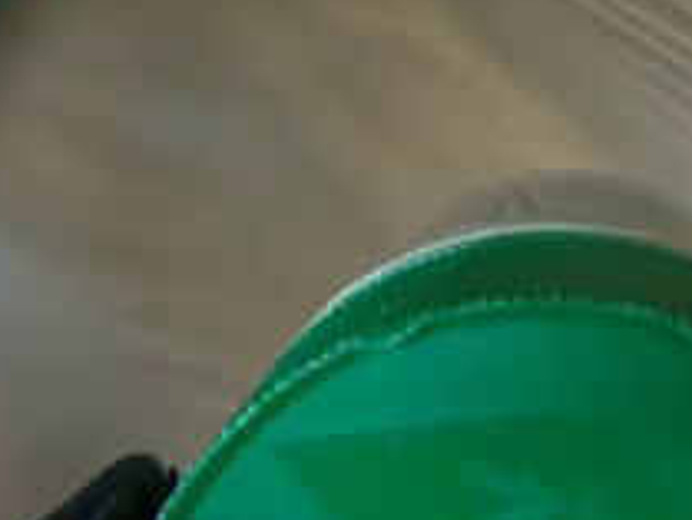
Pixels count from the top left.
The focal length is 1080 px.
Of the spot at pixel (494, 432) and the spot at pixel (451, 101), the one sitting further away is the spot at pixel (451, 101).
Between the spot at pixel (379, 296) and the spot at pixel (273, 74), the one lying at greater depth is the spot at pixel (273, 74).
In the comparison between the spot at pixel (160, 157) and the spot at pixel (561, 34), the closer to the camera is the spot at pixel (561, 34).
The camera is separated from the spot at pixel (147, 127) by 48.2 cm.
